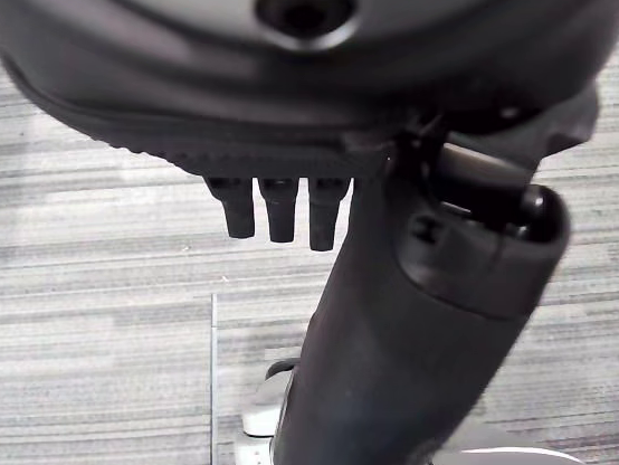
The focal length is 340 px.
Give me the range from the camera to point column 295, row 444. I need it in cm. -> About 14.4 centimeters from the camera.
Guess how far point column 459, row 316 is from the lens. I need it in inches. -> 2.7 inches from the camera.
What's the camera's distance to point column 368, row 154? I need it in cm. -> Around 6.4 centimeters.
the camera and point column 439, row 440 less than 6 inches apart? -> Yes.
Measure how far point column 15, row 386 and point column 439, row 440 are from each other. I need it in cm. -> They're about 77.0 centimeters apart.
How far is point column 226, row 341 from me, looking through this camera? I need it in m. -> Maybe 0.597 meters.
